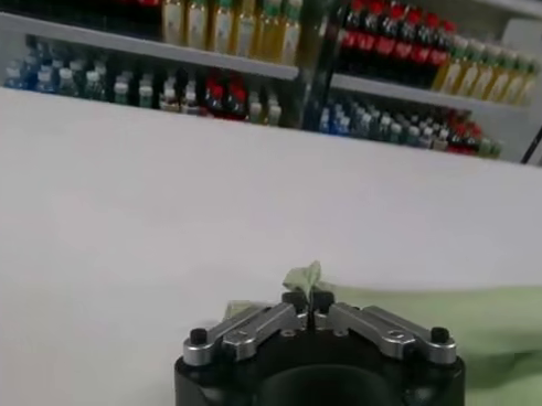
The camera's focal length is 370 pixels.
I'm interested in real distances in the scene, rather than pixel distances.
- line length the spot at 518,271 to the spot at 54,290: 0.433 m
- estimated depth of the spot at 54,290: 0.249 m
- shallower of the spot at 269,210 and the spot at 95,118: the spot at 269,210
